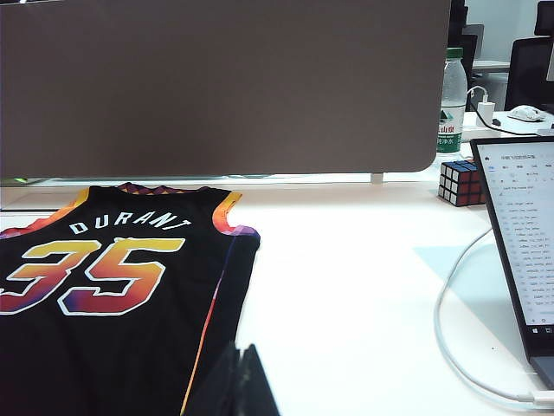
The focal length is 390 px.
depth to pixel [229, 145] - 734 millimeters.
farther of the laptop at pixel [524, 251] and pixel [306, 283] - Pixel [306, 283].
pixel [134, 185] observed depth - 777 millimeters.
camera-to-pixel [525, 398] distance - 288 millimeters.
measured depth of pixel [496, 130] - 956 millimeters.
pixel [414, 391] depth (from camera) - 305 millimeters.
